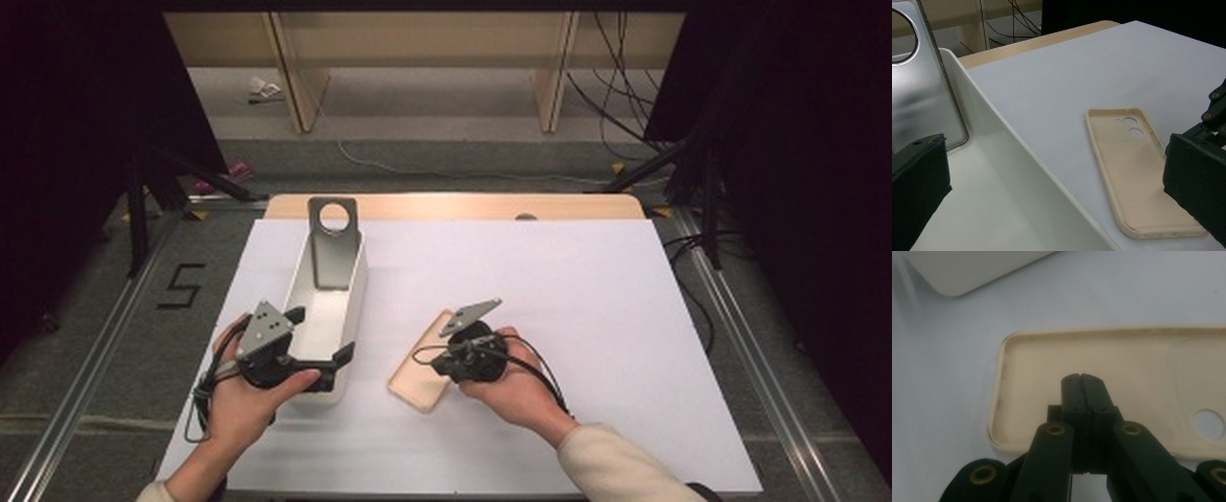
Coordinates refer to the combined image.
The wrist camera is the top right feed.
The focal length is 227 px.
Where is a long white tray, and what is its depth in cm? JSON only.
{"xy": [989, 130], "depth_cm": 19.8}
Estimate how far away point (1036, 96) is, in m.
0.35
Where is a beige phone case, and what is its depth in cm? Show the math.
Location: (1135, 167)
Opposite edges: (1101, 108), (1166, 237)
Apparent size = √((1166 - 1101)² + (237 - 108)²) = 144 px
Real size ≈ 17.1 cm
Depth = focal length × real size / apparent size = 227 × 17.1 / 144 = 27.0 cm
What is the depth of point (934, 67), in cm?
24.1
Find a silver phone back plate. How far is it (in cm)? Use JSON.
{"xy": [903, 89], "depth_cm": 22.8}
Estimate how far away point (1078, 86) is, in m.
0.38
